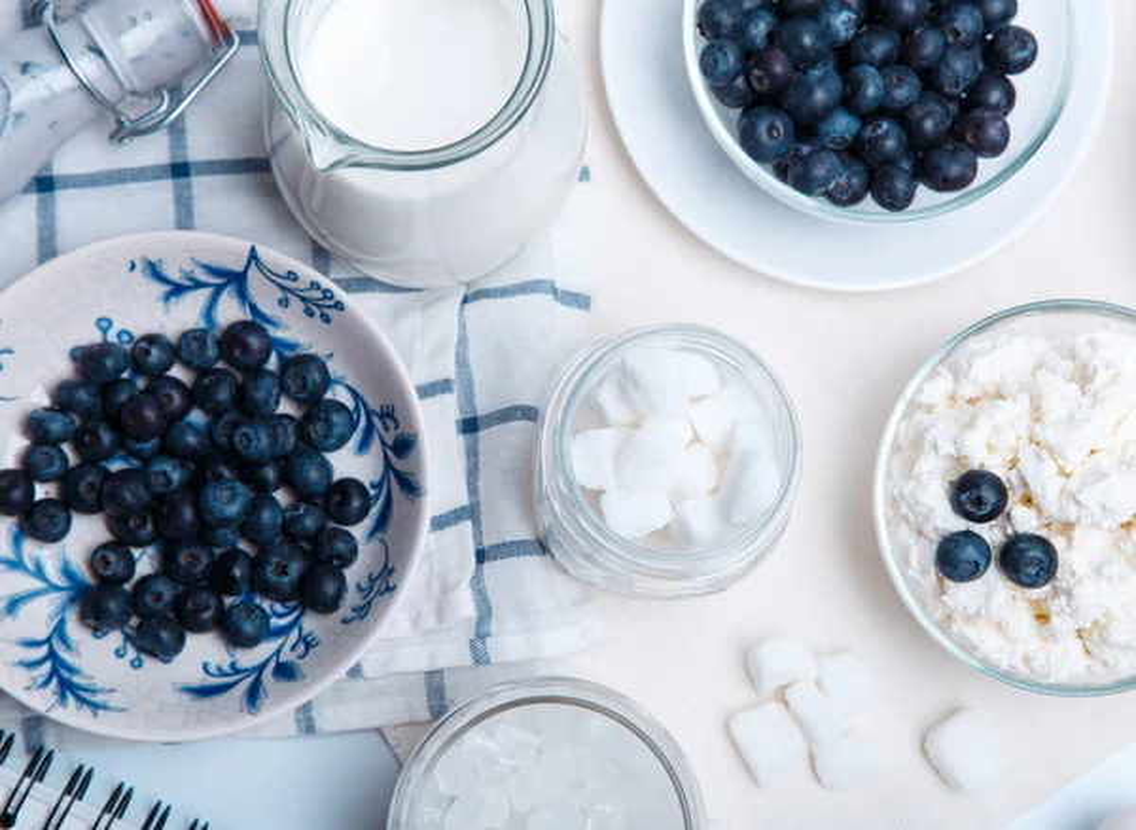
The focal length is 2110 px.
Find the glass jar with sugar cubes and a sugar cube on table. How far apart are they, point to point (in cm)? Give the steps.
Glass jar with sugar cubes: pixel (665, 463), depth ≈ 57.1 cm
Sugar cube on table: pixel (966, 751), depth ≈ 60.2 cm
Offset across the image ≈ 12.0 cm
Depth offset = 60.2 − 57.1 = 3.1 cm
Straight-line distance = √(offset across the image² + depth offset²) = √(12.0² + 3.1²) = 12.4 cm
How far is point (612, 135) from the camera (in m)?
0.62
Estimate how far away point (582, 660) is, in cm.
60.4
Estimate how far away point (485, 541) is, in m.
0.60
